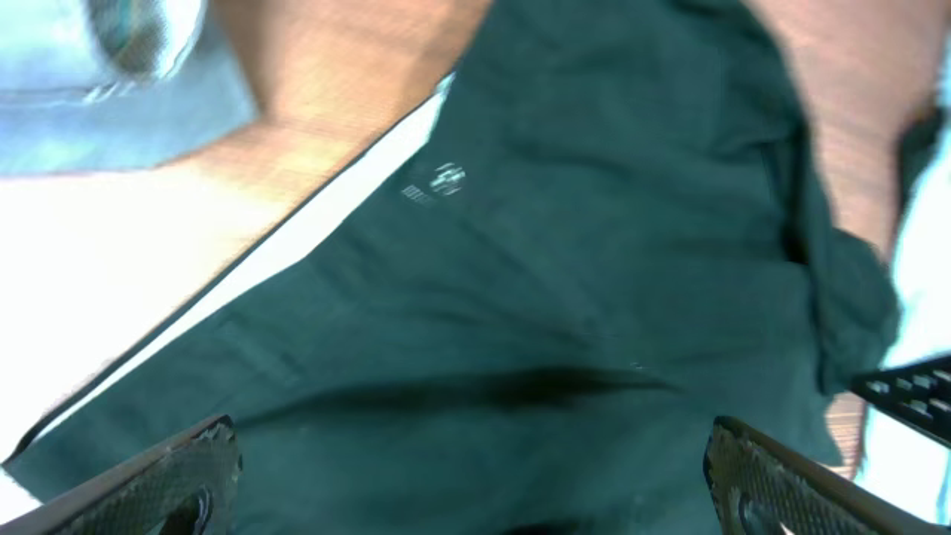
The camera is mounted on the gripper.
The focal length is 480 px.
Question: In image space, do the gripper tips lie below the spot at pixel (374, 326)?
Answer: Yes.

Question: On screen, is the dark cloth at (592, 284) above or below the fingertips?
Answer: Above.

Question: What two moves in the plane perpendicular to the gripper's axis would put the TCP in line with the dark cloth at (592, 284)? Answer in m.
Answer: Right: 0.077 metres / down: 0.077 metres.

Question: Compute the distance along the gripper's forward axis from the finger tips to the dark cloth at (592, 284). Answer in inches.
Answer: 8.3 inches.

